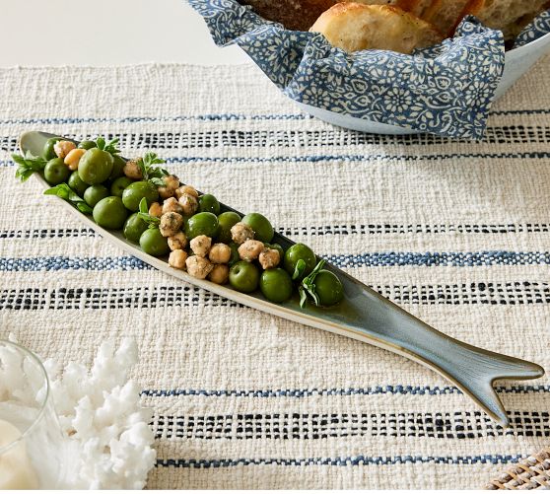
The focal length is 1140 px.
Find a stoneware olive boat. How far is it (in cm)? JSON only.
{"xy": [351, 317], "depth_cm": 71.2}
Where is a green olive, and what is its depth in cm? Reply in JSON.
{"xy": [95, 166], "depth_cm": 76.2}
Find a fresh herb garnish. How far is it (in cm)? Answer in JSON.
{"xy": [69, 197], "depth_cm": 77.4}
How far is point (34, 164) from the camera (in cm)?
79.2
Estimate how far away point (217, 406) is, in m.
0.689
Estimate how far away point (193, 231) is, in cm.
73.3
